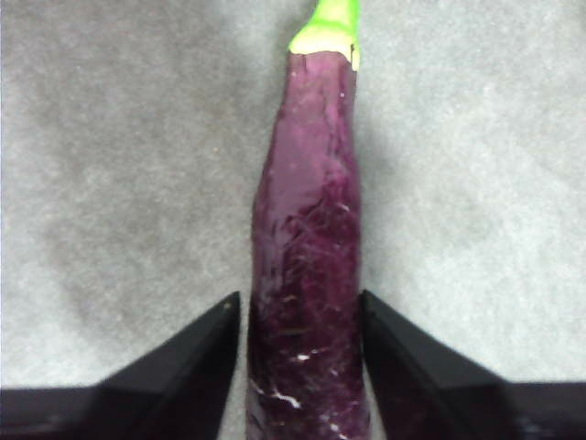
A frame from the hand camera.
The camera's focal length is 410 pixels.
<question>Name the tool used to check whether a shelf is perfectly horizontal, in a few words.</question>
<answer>a spirit level</answer>
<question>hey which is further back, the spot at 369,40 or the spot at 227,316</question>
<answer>That's the spot at 369,40.</answer>
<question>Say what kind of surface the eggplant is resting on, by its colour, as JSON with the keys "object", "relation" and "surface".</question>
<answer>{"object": "eggplant", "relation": "on", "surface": "grey surface"}</answer>
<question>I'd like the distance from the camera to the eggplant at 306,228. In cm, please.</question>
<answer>That's 10.7cm.</answer>
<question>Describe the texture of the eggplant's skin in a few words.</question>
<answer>smooth and shiny</answer>
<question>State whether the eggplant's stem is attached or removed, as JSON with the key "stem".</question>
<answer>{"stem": "attached"}</answer>
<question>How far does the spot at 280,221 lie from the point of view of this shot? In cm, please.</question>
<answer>The spot at 280,221 sits about 10.9cm away.</answer>
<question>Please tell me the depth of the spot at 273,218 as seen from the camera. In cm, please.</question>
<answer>Looks like 11.0cm.</answer>
